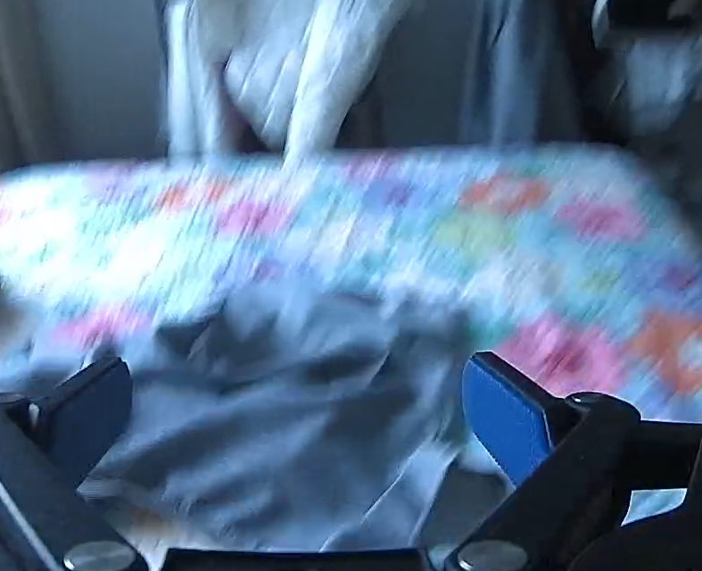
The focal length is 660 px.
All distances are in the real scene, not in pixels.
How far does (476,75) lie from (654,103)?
0.458 meters

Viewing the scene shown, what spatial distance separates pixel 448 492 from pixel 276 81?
1174mm

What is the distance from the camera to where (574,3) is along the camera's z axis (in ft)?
4.466

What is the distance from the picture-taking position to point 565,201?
42.44 inches

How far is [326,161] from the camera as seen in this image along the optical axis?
133.6cm

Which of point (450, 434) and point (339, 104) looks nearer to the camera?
point (450, 434)

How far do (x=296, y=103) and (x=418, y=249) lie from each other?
63.1 centimetres

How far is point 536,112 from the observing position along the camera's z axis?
142.9 centimetres

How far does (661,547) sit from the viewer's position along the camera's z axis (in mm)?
60

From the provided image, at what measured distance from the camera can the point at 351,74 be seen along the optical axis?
1.420m

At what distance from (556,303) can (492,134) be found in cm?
75.5

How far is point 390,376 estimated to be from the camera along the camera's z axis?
723 millimetres

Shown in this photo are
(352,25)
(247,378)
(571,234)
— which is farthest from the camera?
(352,25)

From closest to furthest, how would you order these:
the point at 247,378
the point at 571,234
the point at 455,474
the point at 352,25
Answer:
the point at 455,474 < the point at 247,378 < the point at 571,234 < the point at 352,25

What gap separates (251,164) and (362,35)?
367 mm

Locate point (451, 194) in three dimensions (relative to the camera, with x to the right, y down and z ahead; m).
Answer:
(0.175, -0.155, 1.148)

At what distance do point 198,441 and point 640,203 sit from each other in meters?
0.801

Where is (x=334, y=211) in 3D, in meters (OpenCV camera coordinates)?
(-0.027, -0.123, 1.132)

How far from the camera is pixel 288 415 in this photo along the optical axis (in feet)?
2.124

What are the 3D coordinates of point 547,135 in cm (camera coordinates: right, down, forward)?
(44.9, -33.1, 145.7)

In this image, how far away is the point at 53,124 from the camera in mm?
1960

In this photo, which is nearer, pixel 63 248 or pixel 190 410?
pixel 190 410

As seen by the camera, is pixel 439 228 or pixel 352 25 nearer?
pixel 439 228
